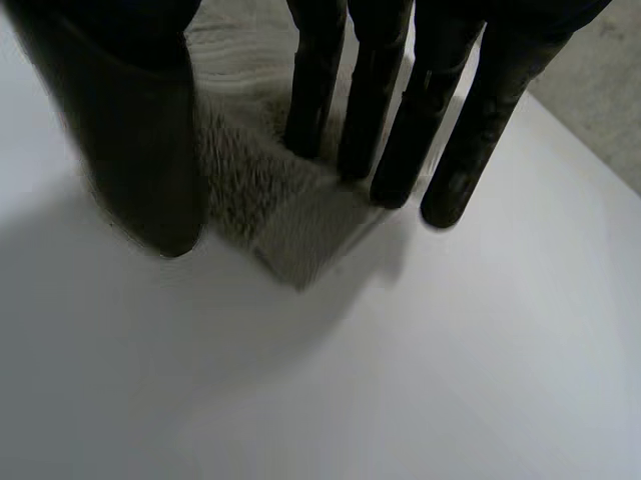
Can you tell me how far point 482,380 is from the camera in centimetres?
15.7

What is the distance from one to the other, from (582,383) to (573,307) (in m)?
0.05

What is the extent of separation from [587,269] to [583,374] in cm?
10.6

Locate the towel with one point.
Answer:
(291, 224)

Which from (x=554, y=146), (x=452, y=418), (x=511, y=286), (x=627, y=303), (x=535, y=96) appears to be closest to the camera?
(x=452, y=418)

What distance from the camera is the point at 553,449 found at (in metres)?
0.16

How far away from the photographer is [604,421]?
182 millimetres

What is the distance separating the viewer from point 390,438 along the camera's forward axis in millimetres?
128

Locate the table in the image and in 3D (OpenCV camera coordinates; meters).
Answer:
[451,379], at (0.051, 0.054, 0.149)

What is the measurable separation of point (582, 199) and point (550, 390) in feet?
0.87

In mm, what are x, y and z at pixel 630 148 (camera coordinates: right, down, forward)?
(423, -119, 528)

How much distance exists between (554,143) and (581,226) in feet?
0.57

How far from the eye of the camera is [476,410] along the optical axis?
149 millimetres

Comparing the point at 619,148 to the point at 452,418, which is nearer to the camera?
the point at 452,418

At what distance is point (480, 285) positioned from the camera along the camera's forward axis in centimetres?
18.6

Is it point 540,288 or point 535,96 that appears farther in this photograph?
point 535,96

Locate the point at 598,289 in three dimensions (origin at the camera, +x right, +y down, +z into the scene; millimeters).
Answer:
(188, 35, 260)

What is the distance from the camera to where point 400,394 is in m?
0.14

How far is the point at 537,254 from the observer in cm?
23.9
